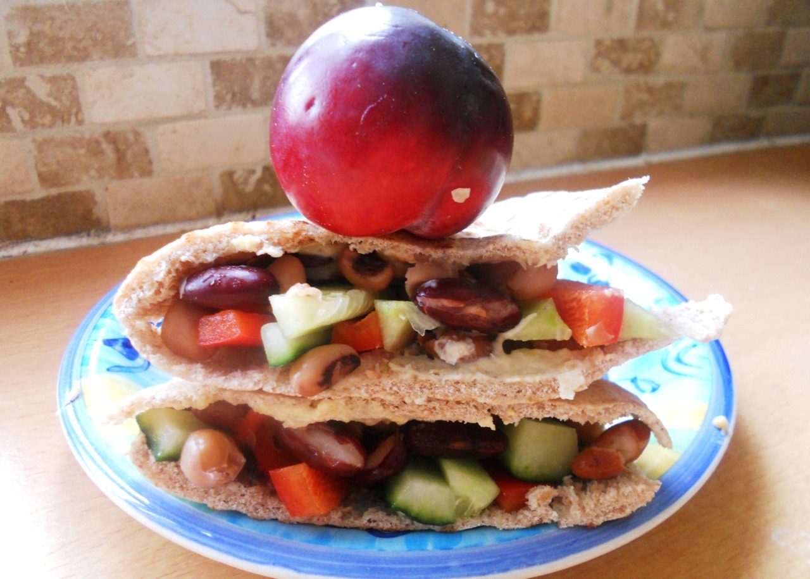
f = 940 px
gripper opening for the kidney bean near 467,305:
1.1 cm.
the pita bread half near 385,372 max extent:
12.9 cm.
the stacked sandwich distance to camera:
20.1 cm.
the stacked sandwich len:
12.8 cm.
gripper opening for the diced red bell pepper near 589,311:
1.3 cm.
